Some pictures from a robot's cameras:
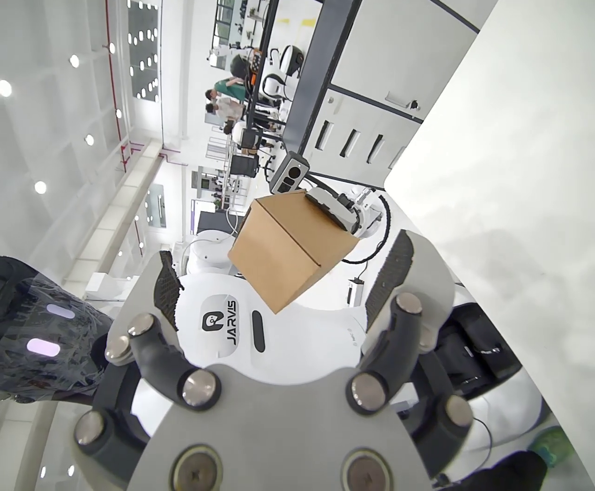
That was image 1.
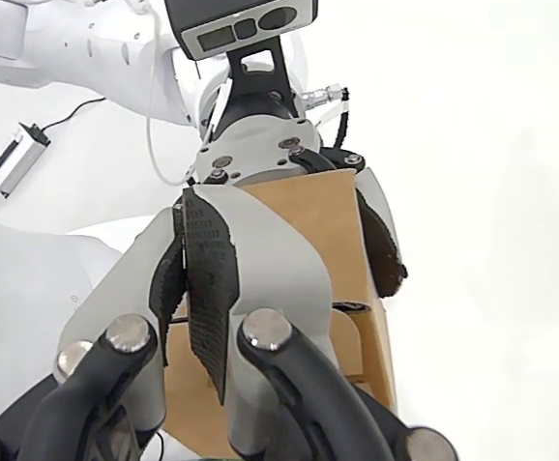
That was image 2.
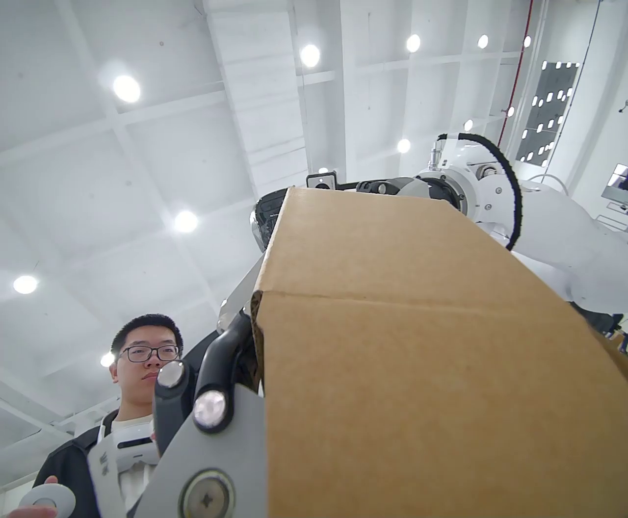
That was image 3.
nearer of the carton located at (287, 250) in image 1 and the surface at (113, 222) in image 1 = The carton located at (287, 250) in image 1.
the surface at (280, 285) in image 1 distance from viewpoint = 0.2m.
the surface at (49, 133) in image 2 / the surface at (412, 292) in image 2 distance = 1.6m.
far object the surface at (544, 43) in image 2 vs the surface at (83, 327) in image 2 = The surface at (544, 43) in image 2.
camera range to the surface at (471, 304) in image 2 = 0.6m.
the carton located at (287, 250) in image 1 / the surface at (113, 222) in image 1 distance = 6.1m.
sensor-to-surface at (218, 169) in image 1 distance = 6.5m.
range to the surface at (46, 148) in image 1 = 3.5m.
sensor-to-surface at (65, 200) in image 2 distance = 1.6m.
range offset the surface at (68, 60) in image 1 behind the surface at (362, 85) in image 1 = 2.8m.
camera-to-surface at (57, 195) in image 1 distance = 3.9m.
